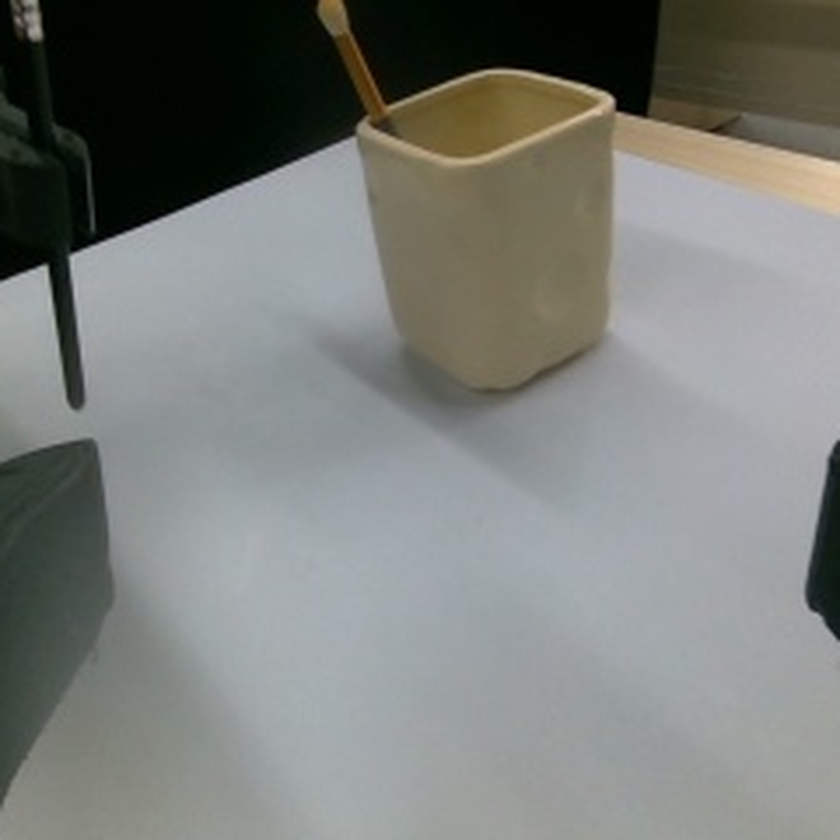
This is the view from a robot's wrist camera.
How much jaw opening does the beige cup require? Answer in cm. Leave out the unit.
9.6
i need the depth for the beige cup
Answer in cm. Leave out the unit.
26.3
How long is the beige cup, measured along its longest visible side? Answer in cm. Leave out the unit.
13.8
